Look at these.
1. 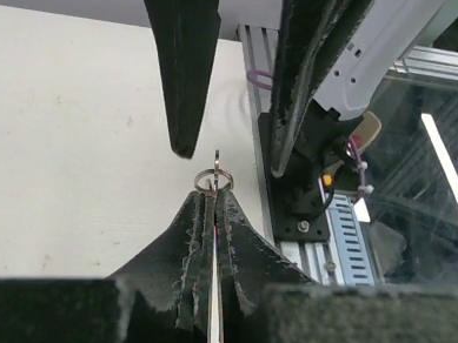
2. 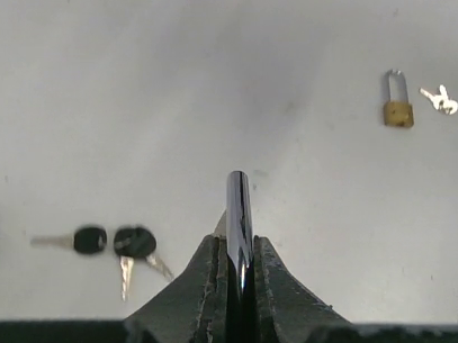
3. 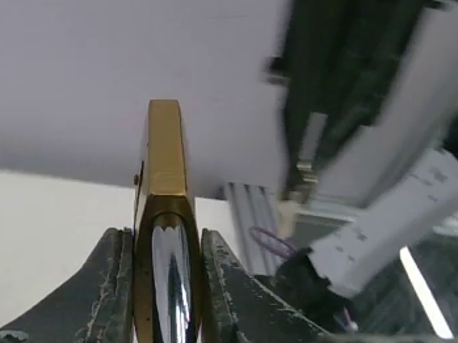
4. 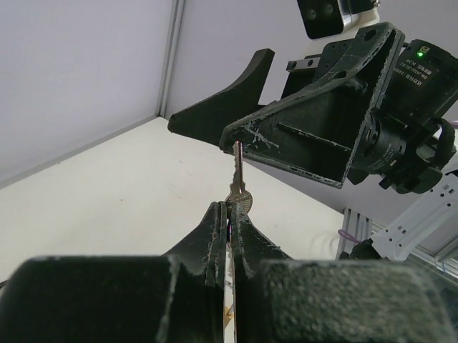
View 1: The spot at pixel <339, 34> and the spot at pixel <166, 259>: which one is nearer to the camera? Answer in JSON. {"value": "spot at pixel <166, 259>"}
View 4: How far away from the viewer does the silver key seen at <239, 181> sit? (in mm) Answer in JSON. {"value_mm": 150}
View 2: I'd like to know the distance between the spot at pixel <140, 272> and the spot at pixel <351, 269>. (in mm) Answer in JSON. {"value_mm": 192}
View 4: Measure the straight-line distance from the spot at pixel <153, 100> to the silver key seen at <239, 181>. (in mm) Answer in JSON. {"value_mm": 901}
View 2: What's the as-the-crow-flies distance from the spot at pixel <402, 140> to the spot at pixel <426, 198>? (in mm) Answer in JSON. {"value_mm": 69}
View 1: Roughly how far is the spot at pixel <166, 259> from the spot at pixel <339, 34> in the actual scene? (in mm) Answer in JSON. {"value_mm": 109}
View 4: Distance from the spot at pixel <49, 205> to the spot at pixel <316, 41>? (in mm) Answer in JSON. {"value_mm": 597}
